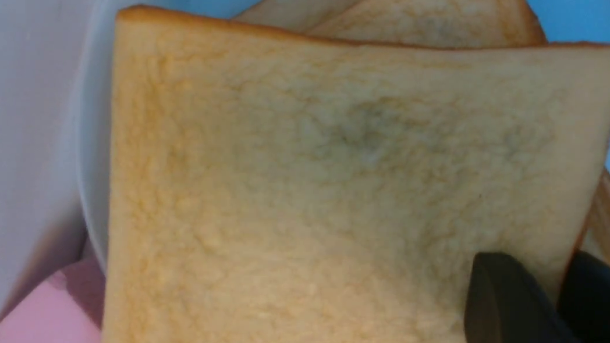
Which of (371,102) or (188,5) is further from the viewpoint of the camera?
(188,5)

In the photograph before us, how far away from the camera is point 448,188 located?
0.108 meters

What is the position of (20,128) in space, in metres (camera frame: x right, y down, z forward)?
(-0.077, -0.012, 0.146)

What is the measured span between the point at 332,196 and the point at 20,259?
11.2cm

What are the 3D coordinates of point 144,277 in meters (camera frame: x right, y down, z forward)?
(-0.035, 0.023, 0.117)

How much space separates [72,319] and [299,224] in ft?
0.282

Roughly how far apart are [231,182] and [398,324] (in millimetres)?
47

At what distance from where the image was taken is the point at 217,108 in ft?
0.360

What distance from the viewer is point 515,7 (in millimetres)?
128

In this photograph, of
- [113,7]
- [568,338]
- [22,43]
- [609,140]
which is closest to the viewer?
[568,338]

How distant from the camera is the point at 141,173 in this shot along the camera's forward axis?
11.4 cm

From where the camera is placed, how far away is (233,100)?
109 millimetres

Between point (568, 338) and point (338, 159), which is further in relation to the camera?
point (338, 159)

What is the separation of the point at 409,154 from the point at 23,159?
4.35 inches

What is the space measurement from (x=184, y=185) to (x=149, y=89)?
0.84 inches

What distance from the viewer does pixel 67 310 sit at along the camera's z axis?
6.20 inches

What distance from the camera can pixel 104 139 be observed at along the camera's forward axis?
164 millimetres

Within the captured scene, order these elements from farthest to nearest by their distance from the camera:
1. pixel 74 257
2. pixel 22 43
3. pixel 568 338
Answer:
pixel 74 257, pixel 22 43, pixel 568 338

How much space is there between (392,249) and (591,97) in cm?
5.0

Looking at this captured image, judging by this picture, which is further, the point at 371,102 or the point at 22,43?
the point at 22,43

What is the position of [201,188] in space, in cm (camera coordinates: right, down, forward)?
(-2.2, 0.4, 11.3)

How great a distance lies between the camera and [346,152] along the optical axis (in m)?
0.109

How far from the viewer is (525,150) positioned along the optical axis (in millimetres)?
105
